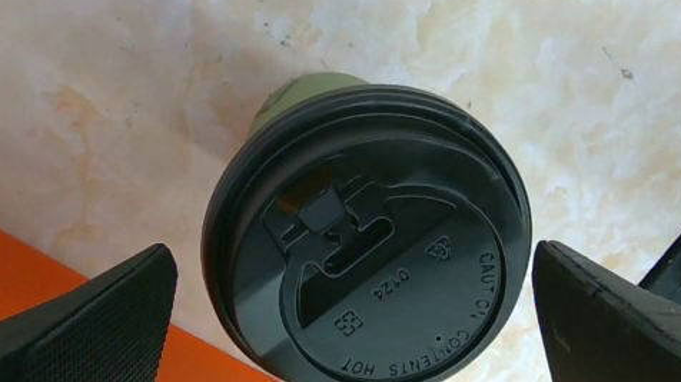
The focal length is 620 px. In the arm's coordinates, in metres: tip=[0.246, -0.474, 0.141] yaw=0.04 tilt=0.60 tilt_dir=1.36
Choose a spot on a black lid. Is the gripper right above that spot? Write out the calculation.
Black lid: pixel (366, 249)
Spot straight below the gripper: (353, 257)
Offset right in the picture: about 0.002 m
Offset up in the picture: about 0.004 m
Picture right, in the arm's axes = (cos(yaw), sin(yaw)) = (cos(0.04), sin(0.04)) = (0.999, 0.040)
Picture up, in the arm's axes = (-sin(yaw), cos(yaw)) = (-0.040, 0.999)
Move = offset right * picture right + offset up * picture up = 0.002 * (0.999, 0.040) + 0.004 * (-0.040, 0.999) = (0.002, 0.004) m
New position = tip + move = (0.246, -0.474) + (0.002, 0.004) = (0.248, -0.470) m
Distance to move = sqrt(0.002^2 + 0.004^2) = 0.004 m
Lined up (within 0.02 m)? 0.004 < 0.02, so yes
